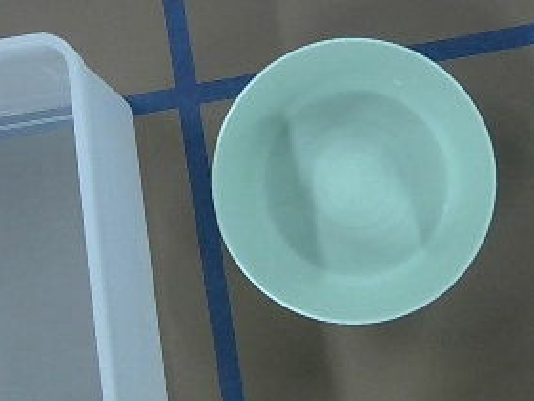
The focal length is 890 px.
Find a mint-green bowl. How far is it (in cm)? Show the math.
Pixel: (353, 167)
Endpoints: (353, 39), (353, 323)
Size in the image = 323 - 39 = 284 px
Actual size ≈ 12.0 cm
Distance = focal length · actual size / size in the image = 890 · 12.0 / 284 = 37.6 cm
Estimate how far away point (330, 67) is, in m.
0.395
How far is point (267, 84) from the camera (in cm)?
38.5
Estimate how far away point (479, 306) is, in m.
0.407
